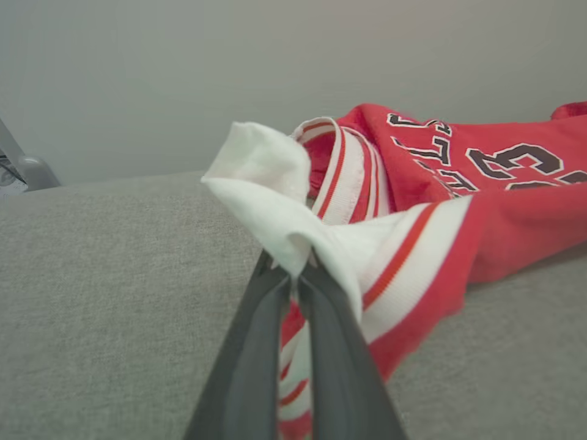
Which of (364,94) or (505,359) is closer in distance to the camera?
(505,359)

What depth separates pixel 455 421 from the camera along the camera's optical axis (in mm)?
117

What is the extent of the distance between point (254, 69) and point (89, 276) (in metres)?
0.323

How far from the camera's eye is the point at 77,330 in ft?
0.441

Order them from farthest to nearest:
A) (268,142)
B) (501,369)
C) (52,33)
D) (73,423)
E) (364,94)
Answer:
(364,94)
(52,33)
(501,369)
(73,423)
(268,142)

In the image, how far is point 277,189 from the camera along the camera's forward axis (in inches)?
3.67

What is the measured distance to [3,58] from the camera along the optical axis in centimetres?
31.8

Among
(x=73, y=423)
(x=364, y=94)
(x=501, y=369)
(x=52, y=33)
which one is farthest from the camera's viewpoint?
(x=364, y=94)

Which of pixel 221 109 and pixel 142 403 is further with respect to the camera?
pixel 221 109

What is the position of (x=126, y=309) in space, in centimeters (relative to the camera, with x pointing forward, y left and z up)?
(14.3, 8.2, -4.4)

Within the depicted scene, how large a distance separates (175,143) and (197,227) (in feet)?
0.998

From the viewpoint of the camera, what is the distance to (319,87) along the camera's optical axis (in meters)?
0.411

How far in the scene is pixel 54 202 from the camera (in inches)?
8.11

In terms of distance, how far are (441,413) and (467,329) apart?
0.139 feet

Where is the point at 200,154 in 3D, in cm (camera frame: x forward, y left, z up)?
(45.7, 14.5, 10.3)

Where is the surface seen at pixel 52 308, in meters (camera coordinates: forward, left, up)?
(0.142, 0.121, -0.044)

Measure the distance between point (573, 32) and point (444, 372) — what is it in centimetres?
55.7

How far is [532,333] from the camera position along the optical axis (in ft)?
0.472

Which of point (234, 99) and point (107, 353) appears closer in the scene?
point (107, 353)

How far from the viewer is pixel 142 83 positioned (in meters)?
0.368

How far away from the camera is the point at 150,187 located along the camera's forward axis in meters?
0.218

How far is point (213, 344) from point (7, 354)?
9.4 cm

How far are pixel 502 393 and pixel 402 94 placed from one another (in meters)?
0.415
